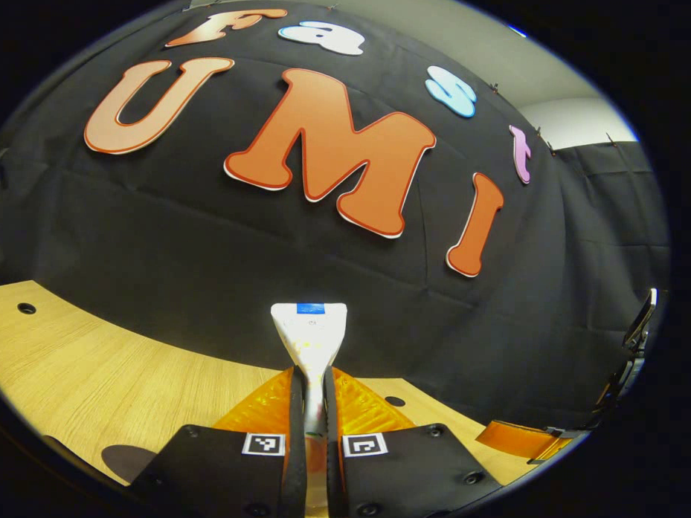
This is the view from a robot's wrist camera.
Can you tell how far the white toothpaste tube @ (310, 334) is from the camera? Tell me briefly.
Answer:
From where the picture was taken, the white toothpaste tube @ (310, 334) is about 12.3 centimetres away.
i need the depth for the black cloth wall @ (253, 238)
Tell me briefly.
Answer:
The black cloth wall @ (253, 238) is at a depth of 39.3 centimetres.
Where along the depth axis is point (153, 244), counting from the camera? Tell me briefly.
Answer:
The distance from the camera to point (153, 244) is 32.5 centimetres.
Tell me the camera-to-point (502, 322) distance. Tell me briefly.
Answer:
The estimated depth of point (502, 322) from the camera is 65.3 centimetres.
